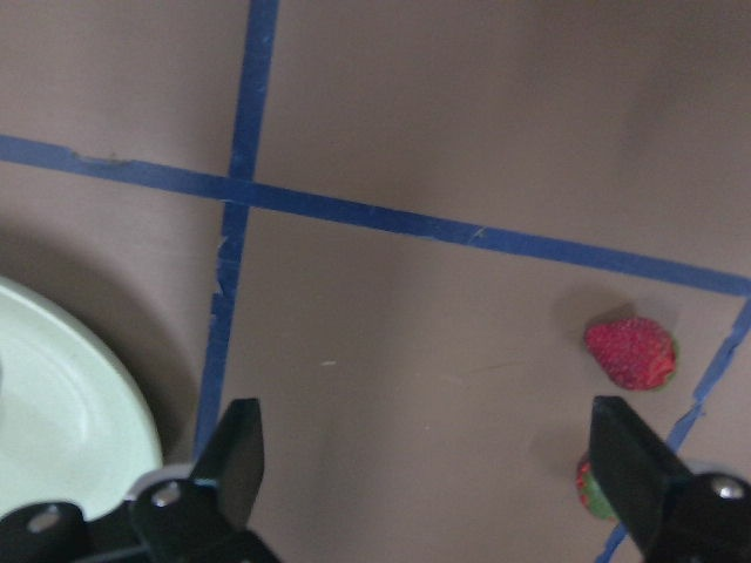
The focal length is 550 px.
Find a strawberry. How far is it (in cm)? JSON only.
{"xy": [635, 351], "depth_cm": 23.2}
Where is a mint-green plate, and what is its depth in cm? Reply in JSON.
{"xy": [79, 440], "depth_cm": 25.0}
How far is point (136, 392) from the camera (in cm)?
22.8
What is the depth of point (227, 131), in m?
0.206
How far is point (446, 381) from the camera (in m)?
0.261
